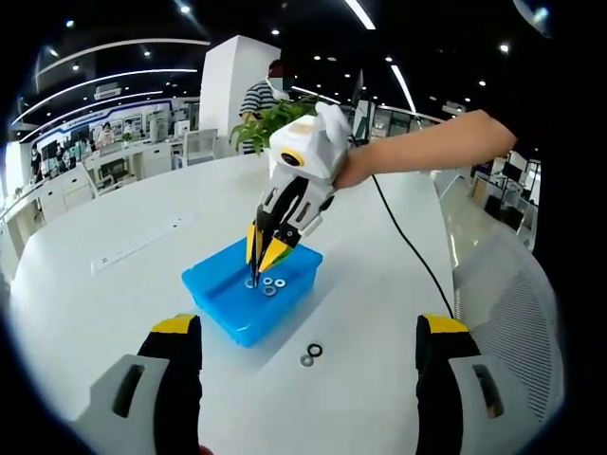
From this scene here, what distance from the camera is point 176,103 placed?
3855 millimetres

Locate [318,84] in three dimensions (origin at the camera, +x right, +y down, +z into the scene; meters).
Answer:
(0.294, -4.008, 4.565)

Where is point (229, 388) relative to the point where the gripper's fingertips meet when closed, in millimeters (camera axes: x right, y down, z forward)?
(-85, 110, 33)

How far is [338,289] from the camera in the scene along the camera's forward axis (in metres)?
0.303

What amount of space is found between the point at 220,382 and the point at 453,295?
15.89 inches

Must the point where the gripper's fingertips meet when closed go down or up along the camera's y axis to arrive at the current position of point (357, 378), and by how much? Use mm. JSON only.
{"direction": "down", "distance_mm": 112}

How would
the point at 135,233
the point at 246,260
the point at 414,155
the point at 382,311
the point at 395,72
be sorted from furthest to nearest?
1. the point at 395,72
2. the point at 135,233
3. the point at 246,260
4. the point at 382,311
5. the point at 414,155

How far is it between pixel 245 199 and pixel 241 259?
307 millimetres

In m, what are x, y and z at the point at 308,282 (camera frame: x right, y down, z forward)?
(0.002, 0.079, 0.283)

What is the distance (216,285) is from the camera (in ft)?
0.881

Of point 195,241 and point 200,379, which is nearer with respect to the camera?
point 200,379

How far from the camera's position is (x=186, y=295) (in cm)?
24.8

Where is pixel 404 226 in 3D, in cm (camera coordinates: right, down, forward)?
(27.9, -0.6, 53.2)

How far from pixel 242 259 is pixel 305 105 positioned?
59.6 cm

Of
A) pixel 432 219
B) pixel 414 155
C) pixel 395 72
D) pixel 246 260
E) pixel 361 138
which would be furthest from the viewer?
pixel 395 72

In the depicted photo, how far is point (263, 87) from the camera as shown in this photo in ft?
4.174

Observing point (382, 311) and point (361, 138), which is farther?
point (361, 138)

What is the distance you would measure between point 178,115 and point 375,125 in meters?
6.032

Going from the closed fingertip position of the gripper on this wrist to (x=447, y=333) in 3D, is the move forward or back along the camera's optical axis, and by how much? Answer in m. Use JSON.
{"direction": "back", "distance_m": 0.045}

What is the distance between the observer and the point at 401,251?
1.356 feet

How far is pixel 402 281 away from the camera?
0.329m

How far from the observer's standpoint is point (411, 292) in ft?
1.000

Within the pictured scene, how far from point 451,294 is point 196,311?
0.437 metres

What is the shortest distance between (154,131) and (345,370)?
3.475m

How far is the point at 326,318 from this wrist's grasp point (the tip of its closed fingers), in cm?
15.4

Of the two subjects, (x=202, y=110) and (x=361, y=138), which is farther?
(x=202, y=110)

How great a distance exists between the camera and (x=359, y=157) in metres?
0.241
